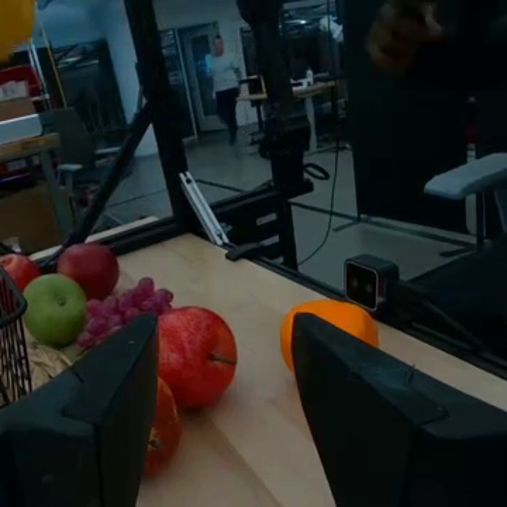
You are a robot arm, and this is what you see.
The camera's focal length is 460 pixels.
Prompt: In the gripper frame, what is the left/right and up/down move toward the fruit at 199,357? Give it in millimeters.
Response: 5 millimeters left, 139 millimeters down

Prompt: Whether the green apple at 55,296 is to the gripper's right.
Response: no

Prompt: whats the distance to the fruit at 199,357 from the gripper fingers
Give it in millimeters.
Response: 253 millimeters

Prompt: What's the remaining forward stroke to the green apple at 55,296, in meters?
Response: 0.369 meters

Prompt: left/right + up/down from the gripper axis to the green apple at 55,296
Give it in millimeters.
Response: 165 millimeters left, 160 millimeters down

